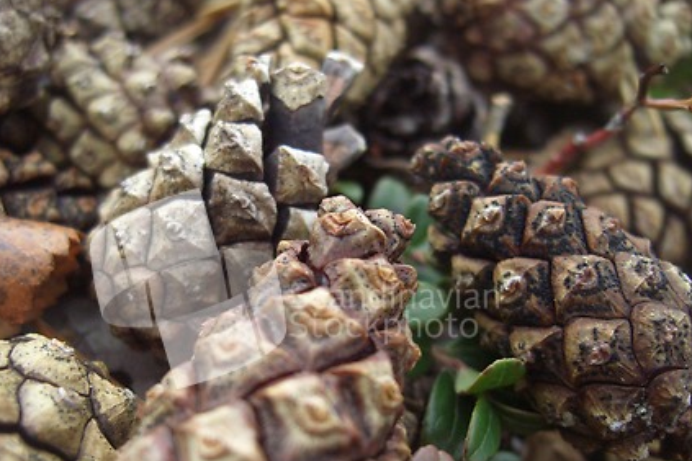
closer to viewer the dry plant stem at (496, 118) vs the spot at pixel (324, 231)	the spot at pixel (324, 231)
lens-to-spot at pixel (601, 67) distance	16.9 cm
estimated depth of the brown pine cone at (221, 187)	13.2 cm
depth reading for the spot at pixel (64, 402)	12.2 cm
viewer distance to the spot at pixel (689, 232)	16.9 cm
